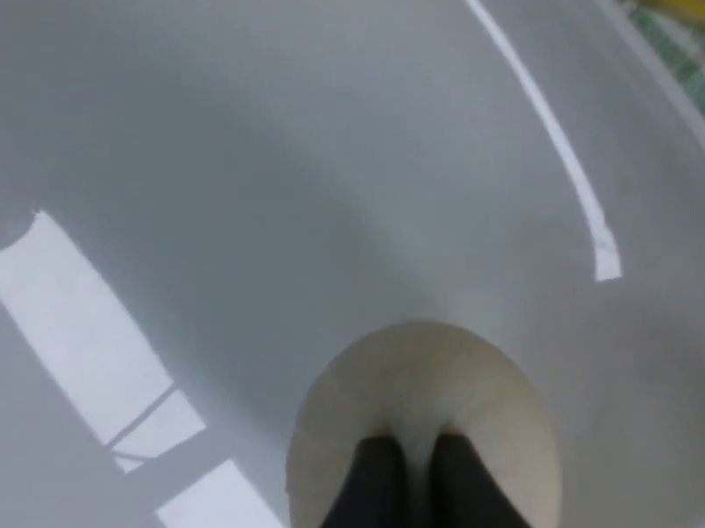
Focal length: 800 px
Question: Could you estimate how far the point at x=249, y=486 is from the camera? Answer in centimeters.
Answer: approx. 18.6 centimeters

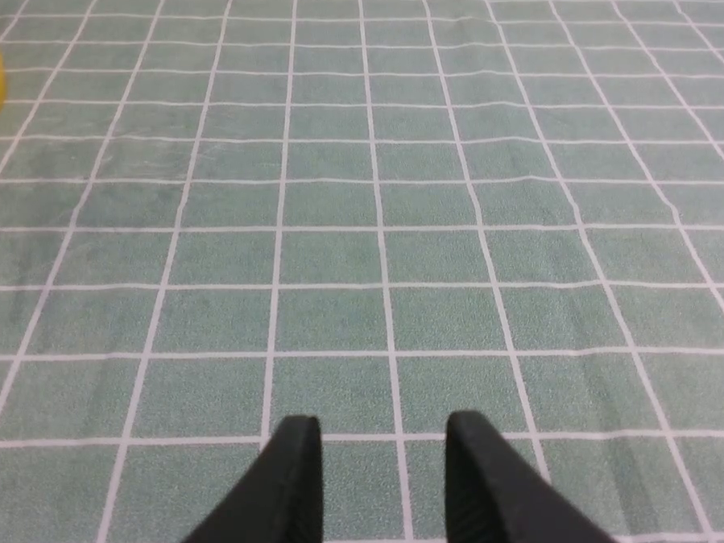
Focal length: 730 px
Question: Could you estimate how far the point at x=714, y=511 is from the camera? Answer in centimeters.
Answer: approx. 24.3 centimeters

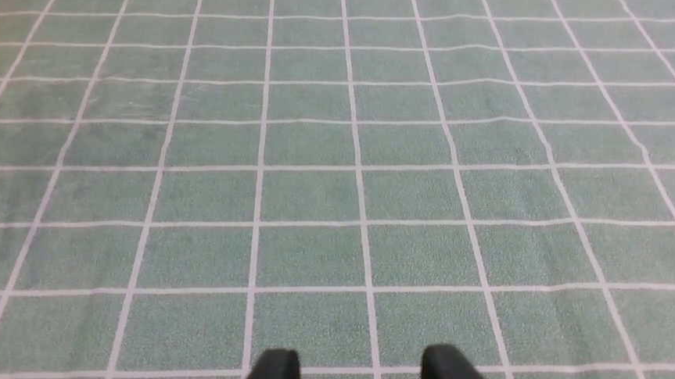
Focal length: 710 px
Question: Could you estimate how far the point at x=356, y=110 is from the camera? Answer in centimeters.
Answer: approx. 38.9 centimeters

